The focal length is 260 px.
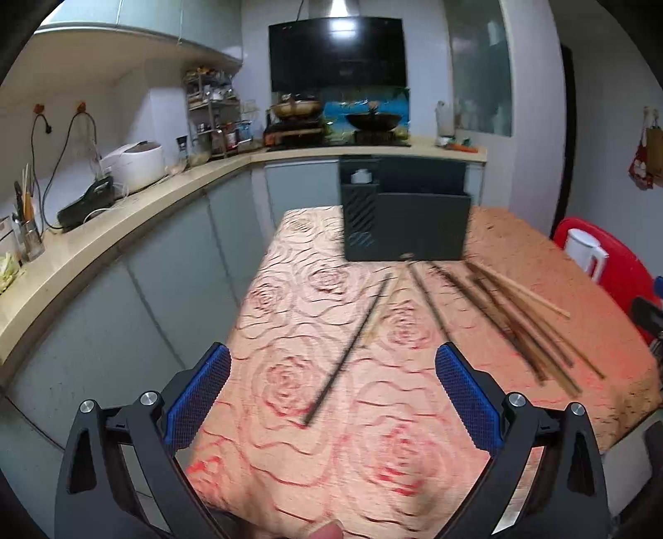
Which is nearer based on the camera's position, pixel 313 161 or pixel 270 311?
pixel 270 311

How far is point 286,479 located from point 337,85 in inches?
68.11

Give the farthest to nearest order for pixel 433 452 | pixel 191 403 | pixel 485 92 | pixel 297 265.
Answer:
1. pixel 485 92
2. pixel 297 265
3. pixel 433 452
4. pixel 191 403

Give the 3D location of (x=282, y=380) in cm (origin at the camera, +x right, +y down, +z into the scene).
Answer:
(-4.7, 10.3, 23.3)

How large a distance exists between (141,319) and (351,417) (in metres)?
0.570

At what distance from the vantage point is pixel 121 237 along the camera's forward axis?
421 mm

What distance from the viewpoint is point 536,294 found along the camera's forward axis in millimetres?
306

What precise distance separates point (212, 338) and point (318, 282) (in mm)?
674

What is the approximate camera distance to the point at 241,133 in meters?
1.386

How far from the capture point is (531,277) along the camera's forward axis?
1.124 feet

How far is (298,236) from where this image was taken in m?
0.513

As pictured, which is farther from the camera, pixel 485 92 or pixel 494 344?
pixel 485 92

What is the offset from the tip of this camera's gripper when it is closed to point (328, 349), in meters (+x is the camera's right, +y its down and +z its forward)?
(-0.002, 0.045, 0.135)

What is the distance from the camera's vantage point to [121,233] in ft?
1.378

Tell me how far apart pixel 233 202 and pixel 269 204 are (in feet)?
0.918

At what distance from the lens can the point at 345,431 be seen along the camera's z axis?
0.185 metres

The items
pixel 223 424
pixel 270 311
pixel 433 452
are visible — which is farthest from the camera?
pixel 270 311

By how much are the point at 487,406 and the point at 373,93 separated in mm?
1803

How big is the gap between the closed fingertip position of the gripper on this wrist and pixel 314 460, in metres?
0.117

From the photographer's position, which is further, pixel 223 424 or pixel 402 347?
pixel 402 347

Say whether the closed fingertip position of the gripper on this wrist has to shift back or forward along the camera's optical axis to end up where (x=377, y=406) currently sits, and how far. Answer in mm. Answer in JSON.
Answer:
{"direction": "forward", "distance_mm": 74}

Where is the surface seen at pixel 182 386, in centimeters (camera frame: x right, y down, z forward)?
(-5.3, 4.0, 7.4)

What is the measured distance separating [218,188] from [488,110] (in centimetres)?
132.3

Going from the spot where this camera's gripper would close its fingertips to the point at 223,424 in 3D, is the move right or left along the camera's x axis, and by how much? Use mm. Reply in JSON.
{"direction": "left", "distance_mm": 97}

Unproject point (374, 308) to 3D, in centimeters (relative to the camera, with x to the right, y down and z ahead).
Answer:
(5.5, 4.2, 31.7)

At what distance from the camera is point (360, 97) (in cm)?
138.1

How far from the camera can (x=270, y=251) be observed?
1.521ft
